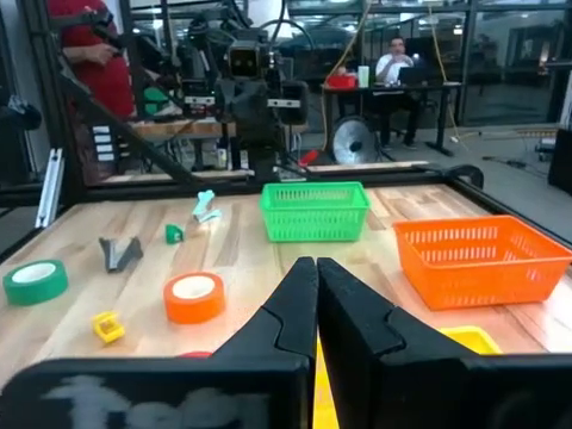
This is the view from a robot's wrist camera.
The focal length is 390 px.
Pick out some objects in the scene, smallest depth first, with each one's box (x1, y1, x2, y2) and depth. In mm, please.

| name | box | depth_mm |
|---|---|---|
| yellow plastic part | [92, 311, 125, 343] | 365 |
| orange tape roll | [163, 273, 225, 324] | 384 |
| green tape roll | [4, 260, 68, 306] | 424 |
| green plastic basket | [260, 182, 371, 242] | 523 |
| small green object | [166, 224, 184, 244] | 560 |
| light blue plastic object | [192, 189, 222, 223] | 643 |
| round fan | [332, 117, 378, 164] | 3588 |
| black laptop | [398, 63, 428, 86] | 3894 |

